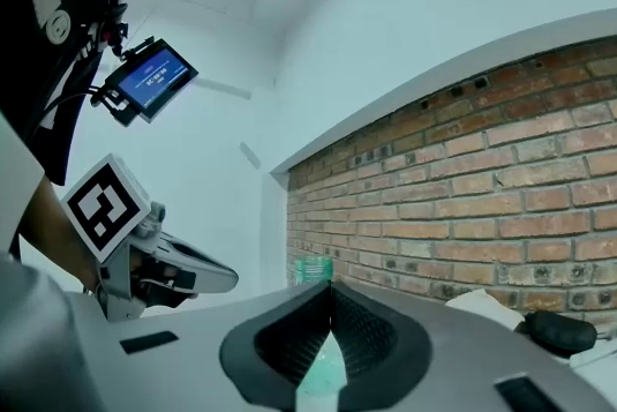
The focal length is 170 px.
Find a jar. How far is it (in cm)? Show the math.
Position in the image: (314, 269)
Endpoints: (295, 269), (332, 269)
Apparent size = 332 − 295 = 37 px
Actual size ≈ 5.8 cm
Depth = focal length × actual size / apparent size = 170 × 5.8 / 37 = 26.6 cm
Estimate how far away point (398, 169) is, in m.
0.579
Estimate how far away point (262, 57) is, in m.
1.393
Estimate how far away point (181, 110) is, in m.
0.996
